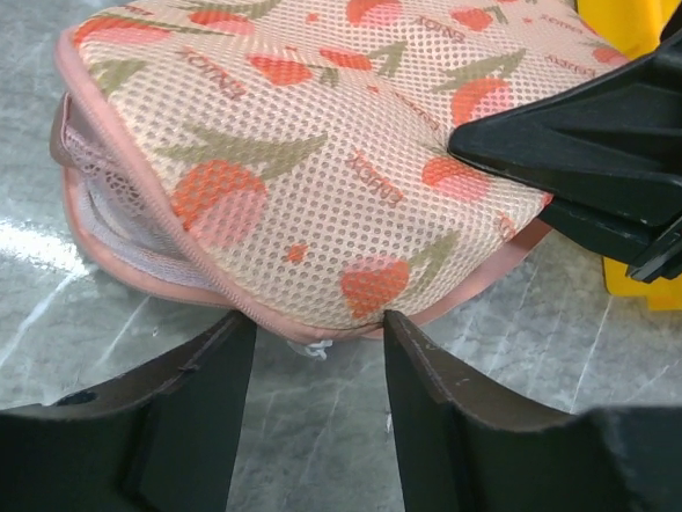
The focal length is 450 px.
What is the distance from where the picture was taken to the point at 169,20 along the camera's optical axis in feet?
0.488

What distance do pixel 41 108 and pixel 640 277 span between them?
259mm

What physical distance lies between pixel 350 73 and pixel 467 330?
0.169 meters

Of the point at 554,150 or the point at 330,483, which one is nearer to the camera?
the point at 554,150

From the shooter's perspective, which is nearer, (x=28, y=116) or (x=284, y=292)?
(x=284, y=292)

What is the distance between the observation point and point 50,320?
17.4 cm

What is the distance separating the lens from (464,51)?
192mm

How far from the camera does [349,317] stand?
14.7 cm

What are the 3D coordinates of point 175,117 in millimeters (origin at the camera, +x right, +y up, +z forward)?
(-46, 39, 126)

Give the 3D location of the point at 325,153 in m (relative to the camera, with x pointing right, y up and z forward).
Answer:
(-0.005, 0.031, 0.139)

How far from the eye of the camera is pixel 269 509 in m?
0.200

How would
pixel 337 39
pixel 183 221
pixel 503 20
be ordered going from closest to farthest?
1. pixel 183 221
2. pixel 337 39
3. pixel 503 20

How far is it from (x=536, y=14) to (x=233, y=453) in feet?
0.787

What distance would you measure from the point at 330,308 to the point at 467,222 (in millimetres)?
54

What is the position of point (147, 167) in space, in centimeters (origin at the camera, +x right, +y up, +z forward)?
(-5.2, 2.4, 12.2)

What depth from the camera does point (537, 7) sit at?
23.2 centimetres

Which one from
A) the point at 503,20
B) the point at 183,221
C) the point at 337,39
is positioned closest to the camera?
the point at 183,221

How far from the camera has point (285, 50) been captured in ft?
0.516

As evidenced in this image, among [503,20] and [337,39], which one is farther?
[503,20]

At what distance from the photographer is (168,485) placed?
7.4cm

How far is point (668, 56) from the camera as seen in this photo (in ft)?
0.535

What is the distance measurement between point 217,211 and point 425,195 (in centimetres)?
6.6

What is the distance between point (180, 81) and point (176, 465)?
10.2 cm
